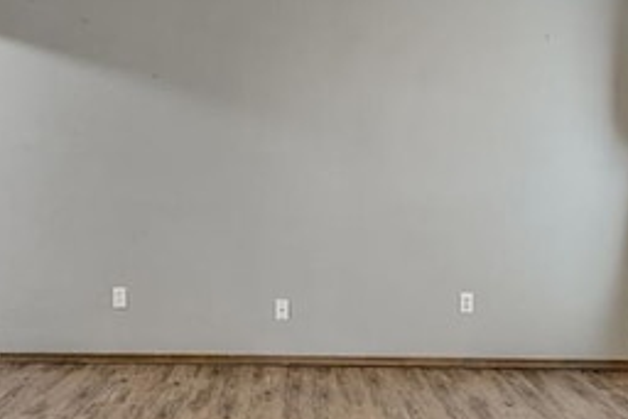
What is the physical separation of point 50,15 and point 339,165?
188 cm

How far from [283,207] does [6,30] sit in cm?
189

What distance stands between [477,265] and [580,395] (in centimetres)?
89

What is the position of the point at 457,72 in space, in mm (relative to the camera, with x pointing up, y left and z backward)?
(795, -828, -4307)

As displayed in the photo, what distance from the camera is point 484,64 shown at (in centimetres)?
430

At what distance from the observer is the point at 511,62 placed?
169 inches

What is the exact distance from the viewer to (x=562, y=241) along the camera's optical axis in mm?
4340

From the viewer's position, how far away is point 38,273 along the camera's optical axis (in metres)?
4.42

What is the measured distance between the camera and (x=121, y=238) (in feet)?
14.4

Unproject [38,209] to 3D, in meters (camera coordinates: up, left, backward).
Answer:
(0.01, 1.59, -4.39)

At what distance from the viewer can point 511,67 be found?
4.30 metres

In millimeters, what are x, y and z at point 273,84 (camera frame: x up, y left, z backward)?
(724, 229, -4327)

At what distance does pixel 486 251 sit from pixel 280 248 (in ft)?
3.89

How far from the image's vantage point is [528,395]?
387 cm

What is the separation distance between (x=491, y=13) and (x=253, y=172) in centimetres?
164

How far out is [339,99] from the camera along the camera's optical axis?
4319 mm

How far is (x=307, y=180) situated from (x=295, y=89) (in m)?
0.53

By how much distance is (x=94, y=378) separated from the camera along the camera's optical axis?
4.12 meters
